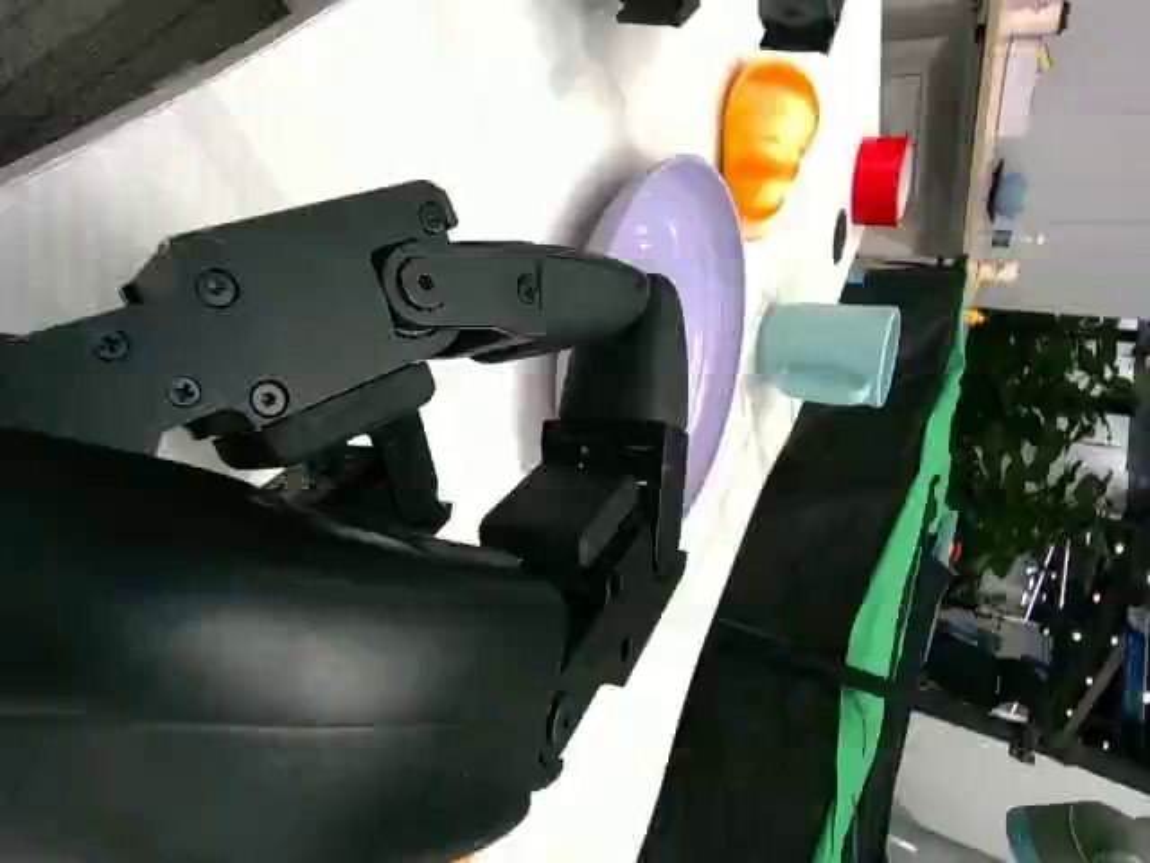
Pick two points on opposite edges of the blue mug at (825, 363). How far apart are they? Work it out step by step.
Real span ≈ 7.9 cm
Edge pixels: (824, 403), (828, 304)
Span in the image = sqrt((828 - 824)^2 + (403 - 304)^2) = 99 px
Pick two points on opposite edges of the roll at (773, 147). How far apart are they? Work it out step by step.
Real span ≈ 5.3 cm
Edge pixels: (719, 143), (807, 151)
Span in the image = sqrt((807 - 719)^2 + (151 - 143)^2) = 88 px
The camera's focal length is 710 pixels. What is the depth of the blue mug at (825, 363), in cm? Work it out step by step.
Distance = focal length * real span / span in the image = 710 * 7.9 / 99 = 56.7 cm
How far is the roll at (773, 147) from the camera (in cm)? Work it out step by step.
Distance = focal length * real span / span in the image = 710 * 5.3 / 88 = 42.8 cm
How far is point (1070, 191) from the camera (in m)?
1.996
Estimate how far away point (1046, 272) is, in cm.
222.2
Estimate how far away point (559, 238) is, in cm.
29.6
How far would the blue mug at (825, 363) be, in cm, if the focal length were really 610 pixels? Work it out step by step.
Distance = focal length * real span / span in the image = 610 * 7.9 / 99 = 48.7 cm
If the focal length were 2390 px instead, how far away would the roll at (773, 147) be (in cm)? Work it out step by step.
Distance = focal length * real span / span in the image = 2390 * 5.3 / 88 = 143.9 cm
